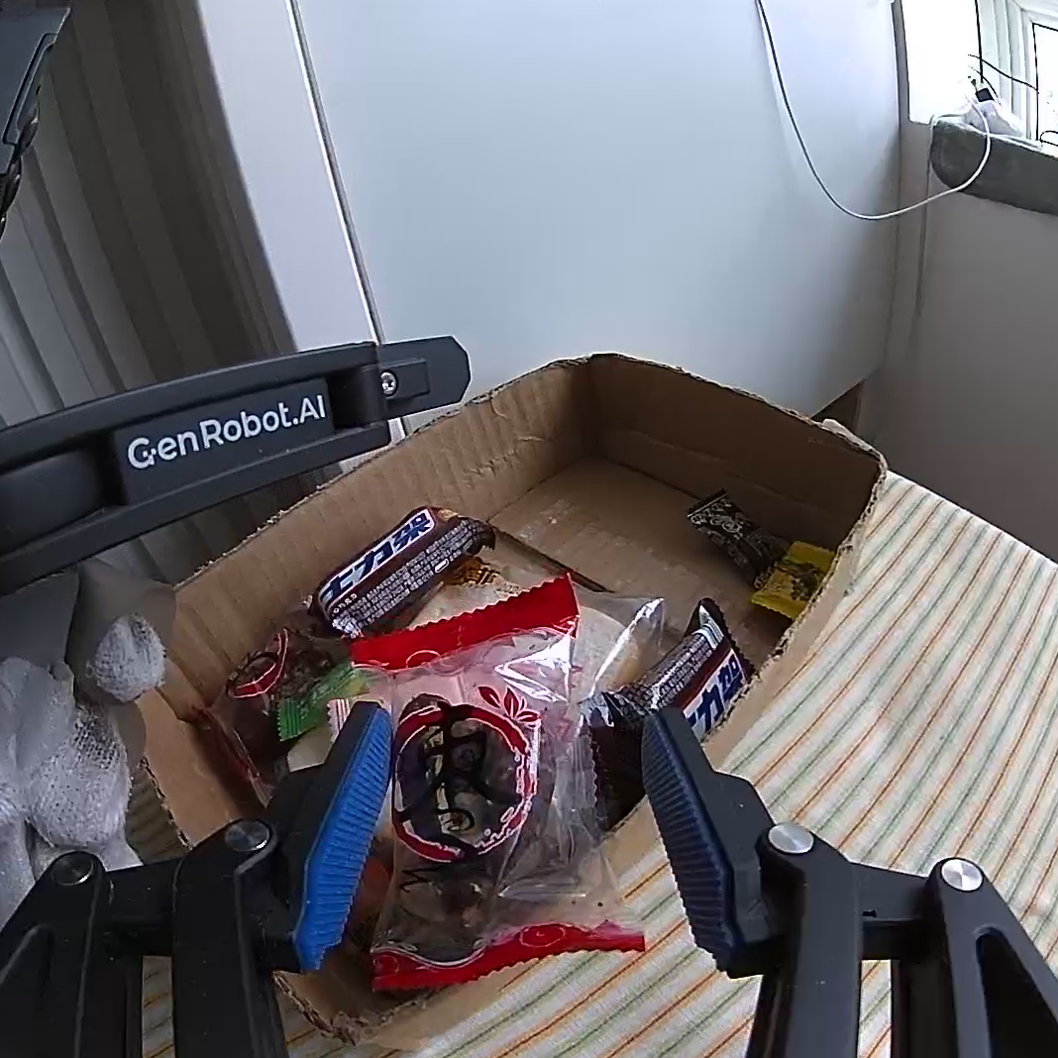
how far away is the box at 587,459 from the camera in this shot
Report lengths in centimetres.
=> 32.2
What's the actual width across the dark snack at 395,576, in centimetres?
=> 2.8
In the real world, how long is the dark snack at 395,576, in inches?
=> 2.4
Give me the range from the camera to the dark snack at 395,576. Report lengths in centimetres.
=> 20.9
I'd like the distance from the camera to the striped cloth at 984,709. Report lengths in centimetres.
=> 17.9
